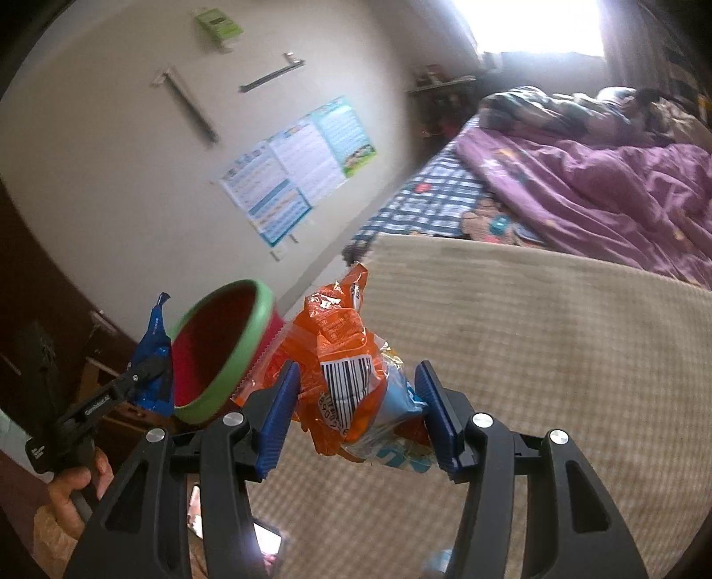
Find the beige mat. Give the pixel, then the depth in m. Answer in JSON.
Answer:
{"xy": [534, 356], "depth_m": 0.202}

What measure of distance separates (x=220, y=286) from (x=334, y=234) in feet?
2.934

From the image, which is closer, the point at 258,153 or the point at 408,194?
the point at 408,194

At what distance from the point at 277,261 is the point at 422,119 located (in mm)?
2041

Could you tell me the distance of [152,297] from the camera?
1.194 metres

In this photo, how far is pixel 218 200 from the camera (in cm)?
132.9

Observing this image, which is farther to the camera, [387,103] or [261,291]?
[387,103]

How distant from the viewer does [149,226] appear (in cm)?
109.1

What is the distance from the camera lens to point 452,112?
2105 mm

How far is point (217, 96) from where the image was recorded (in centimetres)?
109.4

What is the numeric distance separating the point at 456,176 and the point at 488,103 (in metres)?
0.587

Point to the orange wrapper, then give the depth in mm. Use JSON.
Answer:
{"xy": [343, 370], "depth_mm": 98}

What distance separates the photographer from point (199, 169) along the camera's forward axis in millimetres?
1189

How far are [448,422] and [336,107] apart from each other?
2130 mm

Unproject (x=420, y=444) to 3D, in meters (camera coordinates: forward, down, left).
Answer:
(0.095, 0.057, -0.025)

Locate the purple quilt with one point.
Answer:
(601, 187)

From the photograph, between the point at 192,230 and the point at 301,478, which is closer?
the point at 301,478

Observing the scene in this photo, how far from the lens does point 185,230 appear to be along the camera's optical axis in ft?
4.087

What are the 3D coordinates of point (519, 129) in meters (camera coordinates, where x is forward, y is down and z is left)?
(0.999, -0.860, -0.818)

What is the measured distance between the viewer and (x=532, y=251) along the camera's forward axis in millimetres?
269
